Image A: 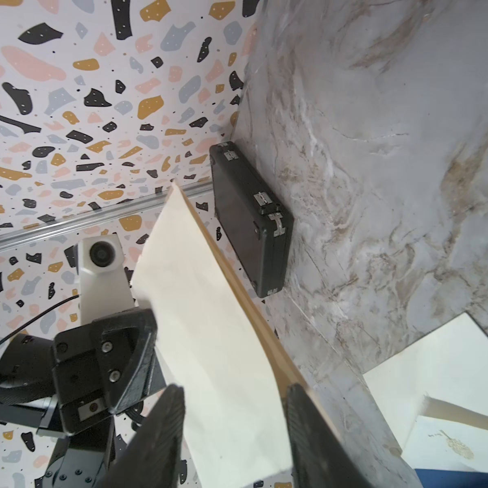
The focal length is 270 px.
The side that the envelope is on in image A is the right.
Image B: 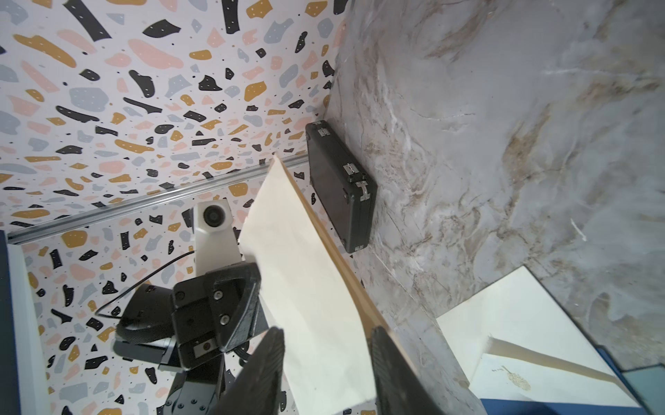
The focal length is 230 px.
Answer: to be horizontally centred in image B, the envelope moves left.
